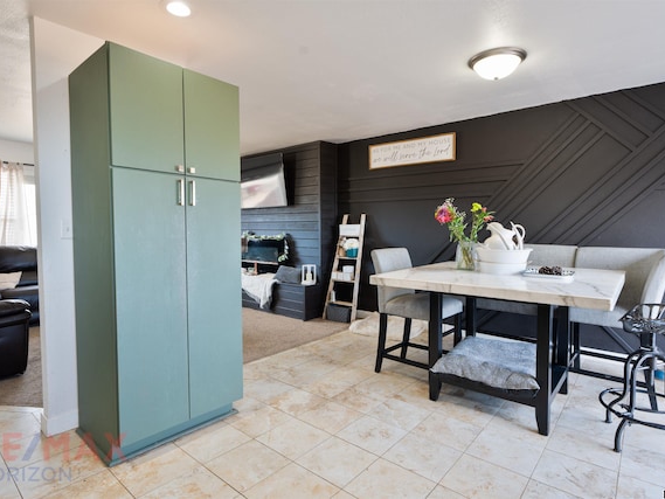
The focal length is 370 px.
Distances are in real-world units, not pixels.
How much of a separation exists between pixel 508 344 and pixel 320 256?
2787 mm

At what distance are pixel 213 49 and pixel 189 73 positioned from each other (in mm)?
533

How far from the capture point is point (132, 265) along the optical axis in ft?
6.00

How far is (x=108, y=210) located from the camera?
1.79m

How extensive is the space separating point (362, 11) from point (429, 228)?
107 inches

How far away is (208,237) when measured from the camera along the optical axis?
7.06ft

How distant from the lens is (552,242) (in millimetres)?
3497

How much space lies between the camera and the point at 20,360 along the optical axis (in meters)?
2.94

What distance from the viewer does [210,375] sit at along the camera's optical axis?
7.22 ft

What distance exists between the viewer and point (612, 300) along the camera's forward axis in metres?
1.69

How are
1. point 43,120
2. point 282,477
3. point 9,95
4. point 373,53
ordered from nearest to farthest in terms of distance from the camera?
point 282,477 → point 43,120 → point 373,53 → point 9,95

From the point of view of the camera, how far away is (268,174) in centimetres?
536

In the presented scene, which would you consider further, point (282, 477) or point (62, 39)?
point (62, 39)

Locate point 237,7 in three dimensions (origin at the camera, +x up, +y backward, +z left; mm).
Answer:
(1276, -1950, 499)

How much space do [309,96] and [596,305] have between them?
266 centimetres

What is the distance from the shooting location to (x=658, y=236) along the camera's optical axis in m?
3.02

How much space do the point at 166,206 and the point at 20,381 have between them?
7.29ft

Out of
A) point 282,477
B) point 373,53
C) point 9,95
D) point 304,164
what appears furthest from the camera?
point 304,164

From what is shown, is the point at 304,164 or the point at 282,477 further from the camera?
the point at 304,164

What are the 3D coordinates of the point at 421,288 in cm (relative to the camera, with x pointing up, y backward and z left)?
(-24, -226, -54)

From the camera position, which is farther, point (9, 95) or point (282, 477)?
point (9, 95)

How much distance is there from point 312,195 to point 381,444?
352cm

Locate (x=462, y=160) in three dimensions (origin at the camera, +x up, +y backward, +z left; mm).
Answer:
(964, -4018, -1409)
